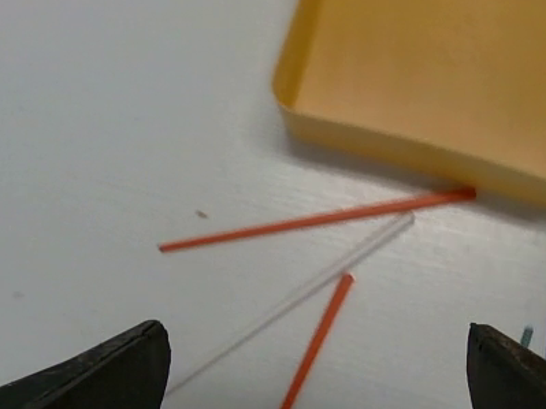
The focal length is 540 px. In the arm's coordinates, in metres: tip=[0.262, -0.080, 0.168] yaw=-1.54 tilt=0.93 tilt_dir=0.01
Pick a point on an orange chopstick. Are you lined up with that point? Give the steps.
Orange chopstick: at (346, 282)
Spot straight below the gripper: (320, 317)
Offset right in the image: about 0.016 m
Offset up in the image: about 0.020 m
Image right, in the arm's axes = (cos(yaw), sin(yaw)) = (cos(-1.54), sin(-1.54)) = (0.031, -1.000)
Image up, in the arm's axes = (-sin(yaw), cos(yaw)) = (1.000, 0.031)
Move = offset right * image right + offset up * image up = 0.016 * (0.031, -1.000) + 0.020 * (1.000, 0.031) = (0.020, -0.015) m
Target = tip + move = (0.262, -0.080) + (0.020, -0.015) = (0.282, -0.095) m
Distance to move = sqrt(0.020^2 + (-0.015)^2) = 0.025 m
Lined up (within 0.02 m)? 0.025 >= 0.02, so no
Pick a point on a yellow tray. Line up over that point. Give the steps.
Yellow tray: at (486, 64)
Spot straight below the gripper: (320, 317)
Offset right in the image: about 0.098 m
Offset up in the image: about 0.150 m
Image right, in the arm's axes = (cos(yaw), sin(yaw)) = (cos(-1.54), sin(-1.54)) = (0.031, -1.000)
Image up, in the arm's axes = (-sin(yaw), cos(yaw)) = (1.000, 0.031)
Move = offset right * image right + offset up * image up = 0.098 * (0.031, -1.000) + 0.150 * (1.000, 0.031) = (0.153, -0.093) m
Target = tip + move = (0.262, -0.080) + (0.153, -0.093) = (0.415, -0.173) m
Distance to move = sqrt(0.153^2 + (-0.093)^2) = 0.179 m
Already lined up (within 0.02 m)? 0.179 >= 0.02, so no
